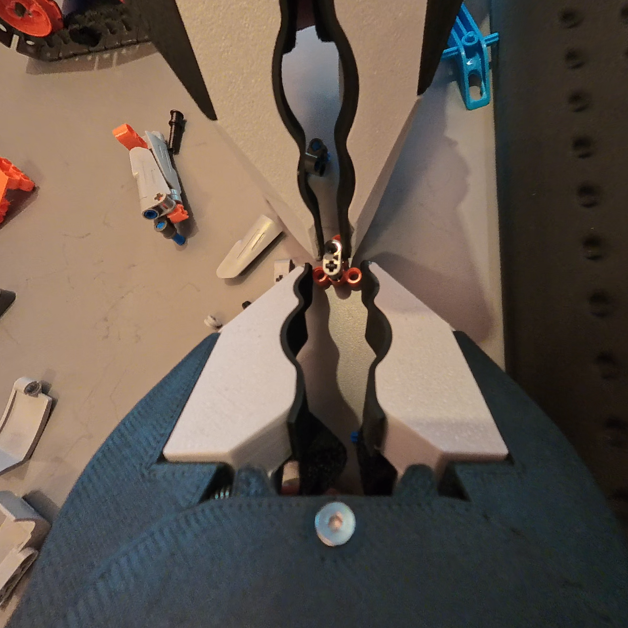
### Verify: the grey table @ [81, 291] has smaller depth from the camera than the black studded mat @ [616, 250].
no

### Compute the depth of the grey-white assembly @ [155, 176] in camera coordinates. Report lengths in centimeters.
Roughly 16.7 cm.

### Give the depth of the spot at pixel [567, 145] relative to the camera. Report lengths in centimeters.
It's about 12.0 cm away.

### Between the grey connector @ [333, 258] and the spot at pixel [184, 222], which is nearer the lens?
The grey connector @ [333, 258], by the look of it.

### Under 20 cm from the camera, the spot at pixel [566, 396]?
yes

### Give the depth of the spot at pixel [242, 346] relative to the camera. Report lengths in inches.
Somewhere near 3.6 in.

